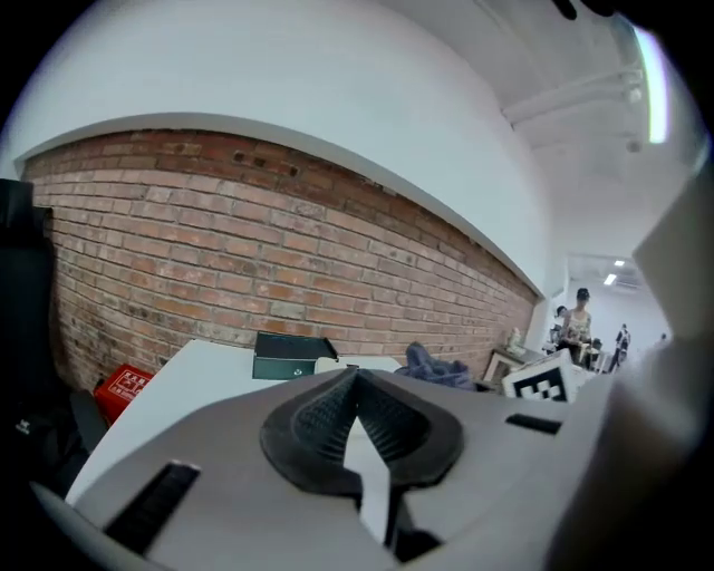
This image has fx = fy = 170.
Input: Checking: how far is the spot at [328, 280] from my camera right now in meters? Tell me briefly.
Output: About 0.589 m from the camera.
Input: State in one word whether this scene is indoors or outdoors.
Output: Indoors
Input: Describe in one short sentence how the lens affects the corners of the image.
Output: The wide fisheye-style view leaves the corners dark.
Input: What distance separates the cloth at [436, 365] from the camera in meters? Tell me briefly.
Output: 0.221 m, roughly.
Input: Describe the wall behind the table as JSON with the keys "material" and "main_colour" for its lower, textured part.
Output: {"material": "brick", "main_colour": "reddish-brown"}
